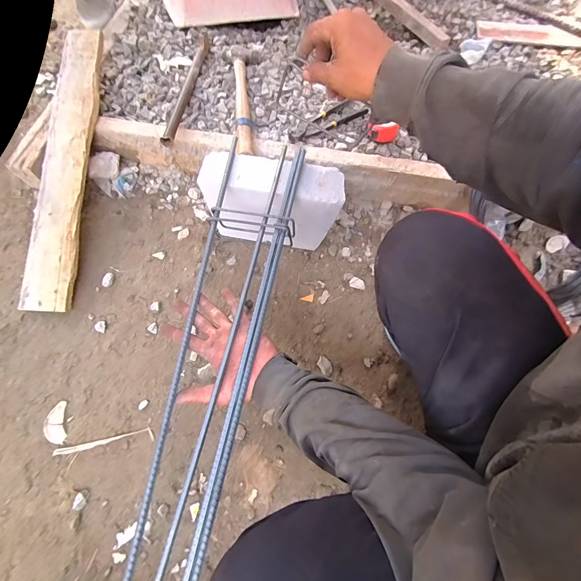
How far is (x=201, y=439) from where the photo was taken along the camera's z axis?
0.37m

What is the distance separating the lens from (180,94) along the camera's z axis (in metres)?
0.75

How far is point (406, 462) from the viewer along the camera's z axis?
0.29 m

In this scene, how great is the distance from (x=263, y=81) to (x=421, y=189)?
480 mm

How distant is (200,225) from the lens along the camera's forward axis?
734 millimetres

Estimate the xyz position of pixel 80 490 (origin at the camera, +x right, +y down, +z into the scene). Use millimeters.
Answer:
(-383, 364, 542)

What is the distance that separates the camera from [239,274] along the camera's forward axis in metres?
0.71

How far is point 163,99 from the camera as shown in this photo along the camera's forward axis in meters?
0.75

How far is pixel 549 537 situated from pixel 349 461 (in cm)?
17.3

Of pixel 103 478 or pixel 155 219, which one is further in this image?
pixel 155 219

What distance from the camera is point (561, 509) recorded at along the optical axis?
17.8 cm

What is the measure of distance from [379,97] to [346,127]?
0.44 metres

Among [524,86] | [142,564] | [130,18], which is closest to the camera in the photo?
[524,86]

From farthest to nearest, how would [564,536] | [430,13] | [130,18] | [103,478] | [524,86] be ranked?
[430,13] > [130,18] > [103,478] > [524,86] > [564,536]

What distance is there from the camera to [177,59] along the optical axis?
799 mm

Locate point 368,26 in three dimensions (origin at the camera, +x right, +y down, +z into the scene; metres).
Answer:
(0.087, -0.294, 0.331)

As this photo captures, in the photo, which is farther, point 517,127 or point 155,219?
point 155,219

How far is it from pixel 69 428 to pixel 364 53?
2.549 ft

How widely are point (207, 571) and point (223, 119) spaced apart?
3.010 ft

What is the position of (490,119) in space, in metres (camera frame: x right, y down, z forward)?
(0.204, -0.174, 0.303)

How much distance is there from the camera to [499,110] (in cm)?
29.5

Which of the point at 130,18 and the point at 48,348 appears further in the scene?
the point at 130,18

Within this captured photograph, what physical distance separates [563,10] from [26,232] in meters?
1.77
